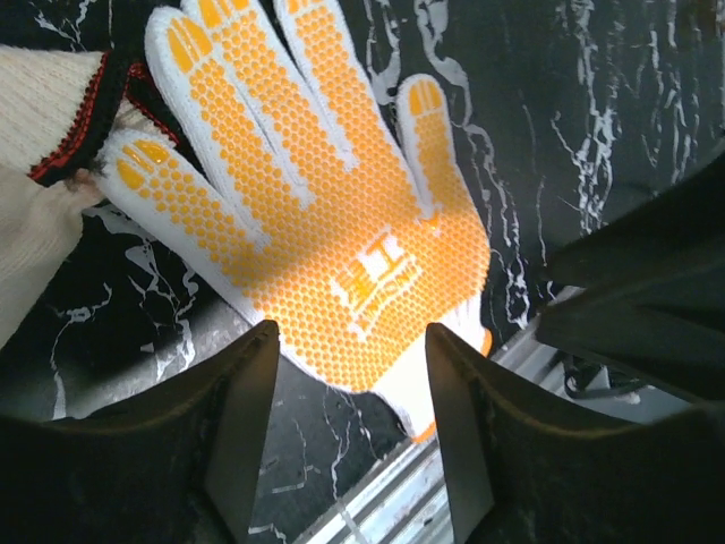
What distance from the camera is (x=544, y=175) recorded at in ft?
0.957

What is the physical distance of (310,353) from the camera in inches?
7.64

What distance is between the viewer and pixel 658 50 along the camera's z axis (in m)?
0.361

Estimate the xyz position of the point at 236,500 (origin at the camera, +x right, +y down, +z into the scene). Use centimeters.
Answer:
(-2.7, 5.1, 10.0)

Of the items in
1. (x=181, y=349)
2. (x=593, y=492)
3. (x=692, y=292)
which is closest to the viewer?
(x=593, y=492)

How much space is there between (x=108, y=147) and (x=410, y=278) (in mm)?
141

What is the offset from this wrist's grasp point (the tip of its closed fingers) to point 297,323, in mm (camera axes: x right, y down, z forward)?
(-23, 1, 38)

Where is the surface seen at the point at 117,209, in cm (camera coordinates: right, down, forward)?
(-8.0, -2.3, 15.0)

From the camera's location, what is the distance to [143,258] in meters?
0.157

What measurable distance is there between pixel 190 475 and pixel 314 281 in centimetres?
12.0

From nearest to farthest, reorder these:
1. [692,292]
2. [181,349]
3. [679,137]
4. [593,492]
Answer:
[593,492]
[692,292]
[181,349]
[679,137]

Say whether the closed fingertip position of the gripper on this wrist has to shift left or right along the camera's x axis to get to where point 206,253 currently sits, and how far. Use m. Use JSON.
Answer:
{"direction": "left", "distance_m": 0.053}

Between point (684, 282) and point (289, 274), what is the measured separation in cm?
13.7

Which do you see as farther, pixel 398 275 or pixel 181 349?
pixel 398 275

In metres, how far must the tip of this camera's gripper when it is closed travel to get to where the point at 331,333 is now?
0.049

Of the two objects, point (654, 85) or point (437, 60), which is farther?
point (654, 85)

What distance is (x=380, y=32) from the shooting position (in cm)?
20.0

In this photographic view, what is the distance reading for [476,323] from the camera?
24.4 centimetres

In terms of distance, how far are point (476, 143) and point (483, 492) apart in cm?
20.6

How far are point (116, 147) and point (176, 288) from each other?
0.056 m

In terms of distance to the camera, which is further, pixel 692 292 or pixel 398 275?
pixel 398 275

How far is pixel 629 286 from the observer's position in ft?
0.469

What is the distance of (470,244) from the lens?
9.01 inches

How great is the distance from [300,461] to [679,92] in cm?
44.8

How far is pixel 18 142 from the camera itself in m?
0.109

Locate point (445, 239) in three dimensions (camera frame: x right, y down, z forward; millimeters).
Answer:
(47, -19, 227)

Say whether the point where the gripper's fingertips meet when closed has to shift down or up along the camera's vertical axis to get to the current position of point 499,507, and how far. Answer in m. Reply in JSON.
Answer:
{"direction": "down", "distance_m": 0.021}
